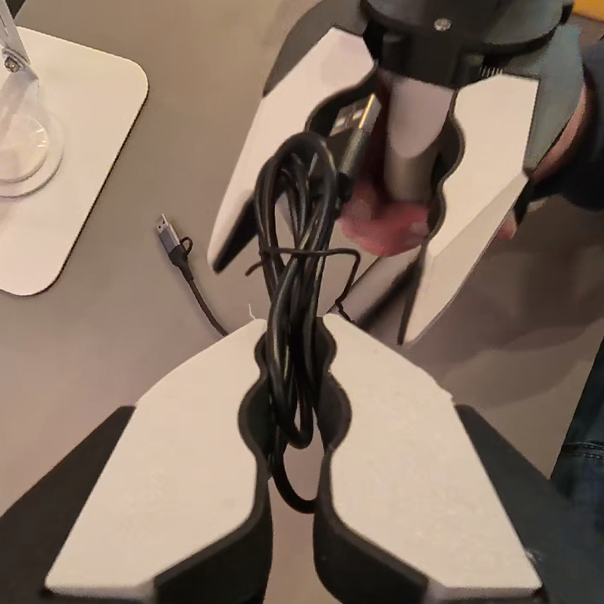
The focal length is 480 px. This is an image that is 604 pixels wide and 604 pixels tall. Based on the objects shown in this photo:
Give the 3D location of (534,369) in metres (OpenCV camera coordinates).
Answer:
(0.168, 0.053, 0.349)

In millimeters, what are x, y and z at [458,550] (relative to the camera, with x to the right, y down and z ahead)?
(22, 35, 63)

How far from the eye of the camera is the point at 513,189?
0.154 metres

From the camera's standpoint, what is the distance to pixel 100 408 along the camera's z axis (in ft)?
1.188

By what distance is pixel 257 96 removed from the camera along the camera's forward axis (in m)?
0.436

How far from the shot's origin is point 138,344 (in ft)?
1.235

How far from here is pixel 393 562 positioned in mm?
61

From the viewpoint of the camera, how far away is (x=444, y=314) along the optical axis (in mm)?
367

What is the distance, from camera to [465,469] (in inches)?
3.04

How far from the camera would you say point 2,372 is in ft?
1.235

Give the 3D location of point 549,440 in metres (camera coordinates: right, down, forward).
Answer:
(0.175, 0.102, 0.333)

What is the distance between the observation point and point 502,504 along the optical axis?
0.231 feet
